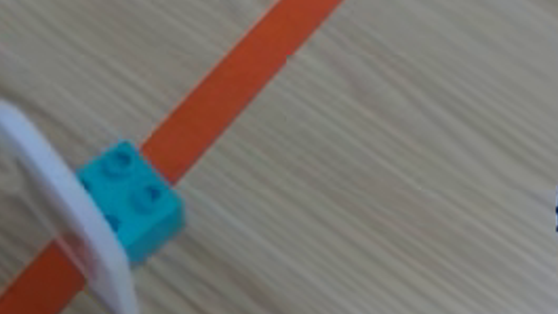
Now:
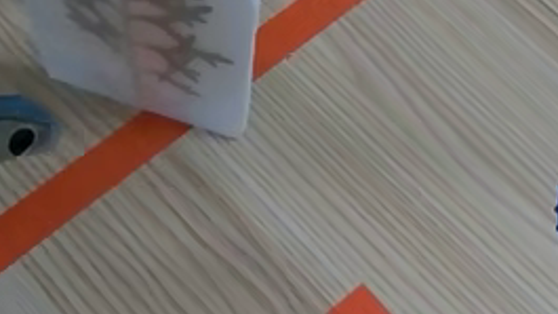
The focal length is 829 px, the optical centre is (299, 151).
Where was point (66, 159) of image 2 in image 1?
[34, 247]
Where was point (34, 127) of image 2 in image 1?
moved
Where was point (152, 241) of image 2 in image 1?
out of view
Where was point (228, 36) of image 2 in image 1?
moved
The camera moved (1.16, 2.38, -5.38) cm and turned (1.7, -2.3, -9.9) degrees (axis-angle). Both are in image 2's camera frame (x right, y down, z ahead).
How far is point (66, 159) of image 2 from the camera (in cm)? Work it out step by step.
Same point in image 1: (34, 247)
Lens distortion: small
Without the rotation = (34, 247) rotated by (-1.7, 2.3, 9.9) degrees = (55, 227)
Parallax in y = 227 - 159 = 68 px
Pixels from centre = 227 - 151 = 76 px
Depth = (focal length × move down - pixels from centre × move ahead) / parallax = (829 × 2.38 - 76 × (-5.38)) / 68 = (1973.02 - (-408.88)) / 68 = 2381.9 / 68 = 35.0 cm
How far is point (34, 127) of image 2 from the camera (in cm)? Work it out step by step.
Same point in image 1: it moved, so can't triangulate
Estimated depth ≈ 28.2 cm
